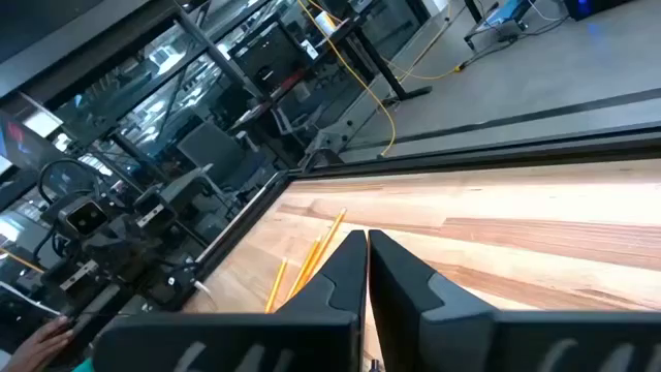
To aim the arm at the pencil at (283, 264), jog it 9.3 cm to the left and 24.1 cm down.
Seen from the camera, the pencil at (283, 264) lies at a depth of 52.2 cm.
